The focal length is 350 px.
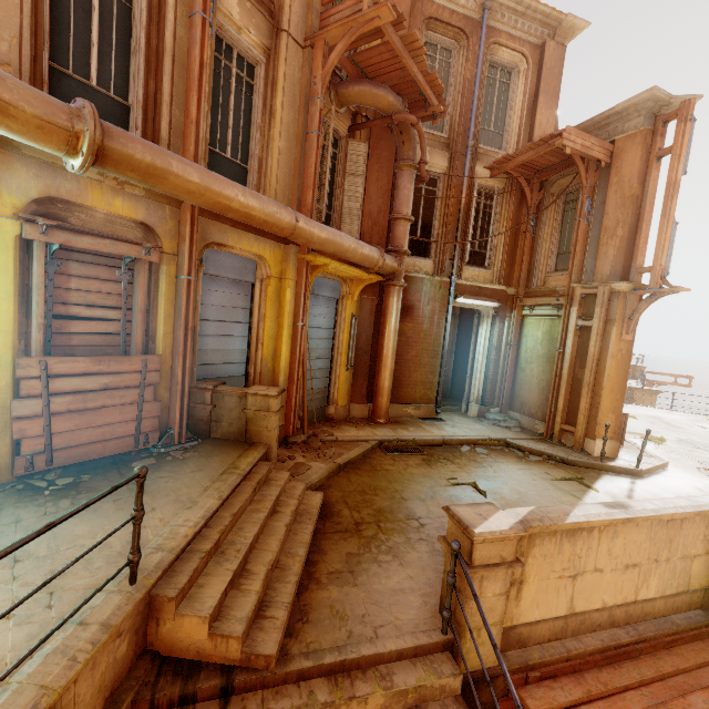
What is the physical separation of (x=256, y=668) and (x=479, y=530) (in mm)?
2297

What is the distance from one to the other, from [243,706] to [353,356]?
25.8 ft

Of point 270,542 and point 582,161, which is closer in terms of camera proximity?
point 270,542

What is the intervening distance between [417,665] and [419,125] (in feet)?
34.1

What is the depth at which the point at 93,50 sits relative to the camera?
4.86 m

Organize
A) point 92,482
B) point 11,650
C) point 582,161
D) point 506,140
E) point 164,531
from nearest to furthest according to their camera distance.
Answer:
point 11,650, point 164,531, point 92,482, point 582,161, point 506,140

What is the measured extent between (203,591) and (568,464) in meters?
8.84

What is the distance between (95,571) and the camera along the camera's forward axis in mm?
3068

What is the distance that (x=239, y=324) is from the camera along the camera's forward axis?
7230 millimetres

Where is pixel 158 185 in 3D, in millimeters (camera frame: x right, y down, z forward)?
(-2441, -2109, 4426)

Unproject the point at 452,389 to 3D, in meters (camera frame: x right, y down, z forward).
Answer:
(3.98, 1.42, 14.40)

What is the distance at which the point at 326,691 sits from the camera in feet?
9.98

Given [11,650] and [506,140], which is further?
[506,140]

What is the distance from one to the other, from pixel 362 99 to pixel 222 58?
10.8ft

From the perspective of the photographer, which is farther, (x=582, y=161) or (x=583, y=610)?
(x=582, y=161)

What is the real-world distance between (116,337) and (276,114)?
5310 mm

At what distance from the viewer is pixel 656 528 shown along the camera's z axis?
4.28 m

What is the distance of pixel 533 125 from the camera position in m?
11.4

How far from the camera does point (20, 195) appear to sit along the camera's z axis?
13.4ft

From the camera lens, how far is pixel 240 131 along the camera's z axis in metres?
6.95

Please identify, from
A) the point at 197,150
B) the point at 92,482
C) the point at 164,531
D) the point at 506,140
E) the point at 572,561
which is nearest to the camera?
the point at 164,531

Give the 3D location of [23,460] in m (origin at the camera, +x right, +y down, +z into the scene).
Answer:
(-4.11, 1.31, 4.40)

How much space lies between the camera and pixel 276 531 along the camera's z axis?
455 centimetres
